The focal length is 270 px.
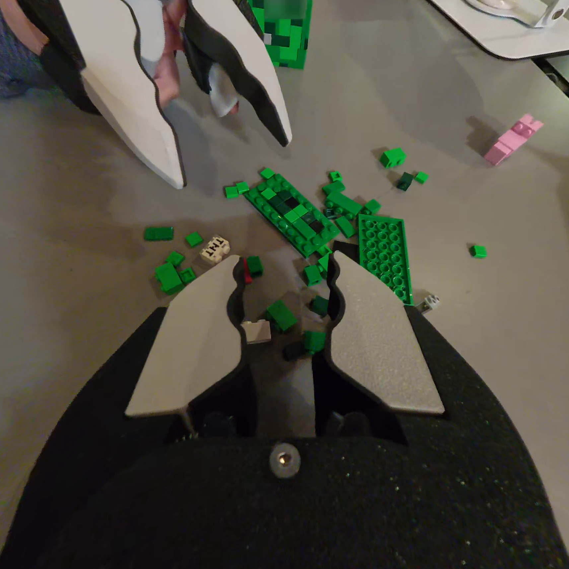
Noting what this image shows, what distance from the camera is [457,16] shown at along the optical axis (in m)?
0.312

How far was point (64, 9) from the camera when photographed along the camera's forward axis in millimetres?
106

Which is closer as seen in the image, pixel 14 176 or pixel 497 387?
pixel 497 387

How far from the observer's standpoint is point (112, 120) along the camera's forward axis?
118 millimetres

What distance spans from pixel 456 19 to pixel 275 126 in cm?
34.7

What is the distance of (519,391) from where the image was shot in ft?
0.494

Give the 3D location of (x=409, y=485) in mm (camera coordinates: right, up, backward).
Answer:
(22, -35, -47)

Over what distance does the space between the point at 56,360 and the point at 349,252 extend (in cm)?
17.3

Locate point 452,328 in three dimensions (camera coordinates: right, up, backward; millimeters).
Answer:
(103, -26, -162)

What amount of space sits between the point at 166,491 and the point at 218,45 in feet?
0.632

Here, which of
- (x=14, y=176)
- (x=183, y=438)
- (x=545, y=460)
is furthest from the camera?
(x=14, y=176)

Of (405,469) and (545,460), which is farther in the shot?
(545,460)

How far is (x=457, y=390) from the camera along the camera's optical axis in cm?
6.6

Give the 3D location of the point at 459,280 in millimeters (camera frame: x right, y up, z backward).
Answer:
(117, 4, -176)

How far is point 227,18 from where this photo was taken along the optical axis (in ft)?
0.460

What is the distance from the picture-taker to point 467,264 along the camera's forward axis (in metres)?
0.181

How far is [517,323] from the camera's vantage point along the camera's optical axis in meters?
0.167

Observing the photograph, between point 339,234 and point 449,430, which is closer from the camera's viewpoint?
point 449,430

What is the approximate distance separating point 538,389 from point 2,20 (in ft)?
1.261

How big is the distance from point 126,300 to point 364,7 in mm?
424

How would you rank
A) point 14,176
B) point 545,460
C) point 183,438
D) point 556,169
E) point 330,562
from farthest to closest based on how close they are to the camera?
point 556,169 > point 14,176 > point 545,460 > point 183,438 > point 330,562

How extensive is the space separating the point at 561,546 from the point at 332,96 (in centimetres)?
29.2

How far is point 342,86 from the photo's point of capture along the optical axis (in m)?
0.247
